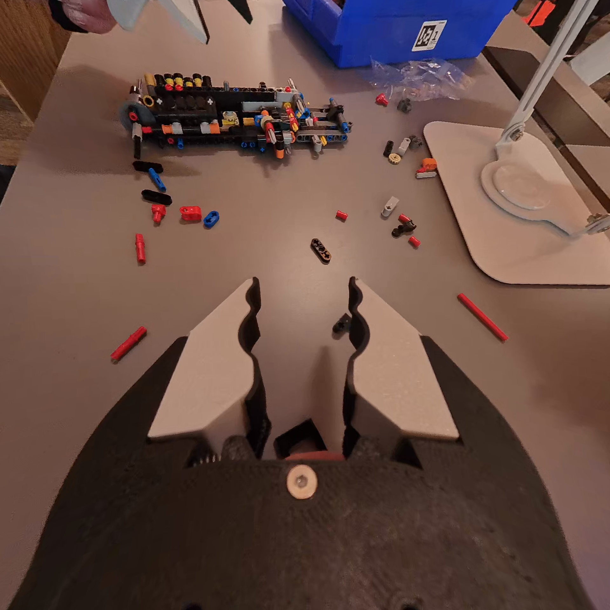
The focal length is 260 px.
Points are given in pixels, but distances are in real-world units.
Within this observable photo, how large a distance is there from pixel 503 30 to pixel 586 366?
654mm

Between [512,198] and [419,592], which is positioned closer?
[419,592]

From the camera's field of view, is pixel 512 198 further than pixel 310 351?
Yes

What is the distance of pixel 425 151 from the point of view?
29.3 cm

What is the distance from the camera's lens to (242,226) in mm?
213

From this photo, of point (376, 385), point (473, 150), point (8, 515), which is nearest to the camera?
point (376, 385)

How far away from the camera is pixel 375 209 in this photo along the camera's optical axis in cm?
24.3

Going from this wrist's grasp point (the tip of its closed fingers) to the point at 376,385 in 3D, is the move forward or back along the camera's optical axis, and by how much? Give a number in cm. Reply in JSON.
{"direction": "back", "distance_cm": 7.9}

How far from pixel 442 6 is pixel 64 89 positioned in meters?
0.444

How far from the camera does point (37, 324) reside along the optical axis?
0.159 metres

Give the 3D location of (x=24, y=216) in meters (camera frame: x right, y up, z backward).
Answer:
(-0.206, 0.065, -0.188)

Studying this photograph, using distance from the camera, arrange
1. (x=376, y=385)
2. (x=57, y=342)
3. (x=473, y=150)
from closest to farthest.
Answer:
(x=376, y=385) < (x=57, y=342) < (x=473, y=150)

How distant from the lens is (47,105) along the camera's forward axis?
237 millimetres

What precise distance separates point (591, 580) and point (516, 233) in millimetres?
253

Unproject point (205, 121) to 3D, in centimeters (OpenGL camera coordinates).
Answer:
(-9.0, 16.5, -23.1)

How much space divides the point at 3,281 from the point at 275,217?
19.0 cm

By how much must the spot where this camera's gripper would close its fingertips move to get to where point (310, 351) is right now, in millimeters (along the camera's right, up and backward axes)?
(4, -47, -25)

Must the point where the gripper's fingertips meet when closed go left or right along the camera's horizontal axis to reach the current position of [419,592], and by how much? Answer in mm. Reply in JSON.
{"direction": "right", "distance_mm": 16}

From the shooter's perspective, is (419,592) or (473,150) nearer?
(419,592)

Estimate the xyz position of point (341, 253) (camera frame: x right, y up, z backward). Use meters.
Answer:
(0.030, 0.044, -0.216)

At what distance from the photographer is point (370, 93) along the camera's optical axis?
0.327 metres

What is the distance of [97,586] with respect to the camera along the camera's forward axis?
1.48 inches

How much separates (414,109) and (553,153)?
18.7 centimetres

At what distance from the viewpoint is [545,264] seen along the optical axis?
0.239m

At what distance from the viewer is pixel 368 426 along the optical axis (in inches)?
2.78

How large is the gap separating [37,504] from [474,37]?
674mm

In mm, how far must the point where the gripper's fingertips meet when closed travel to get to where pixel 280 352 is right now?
55
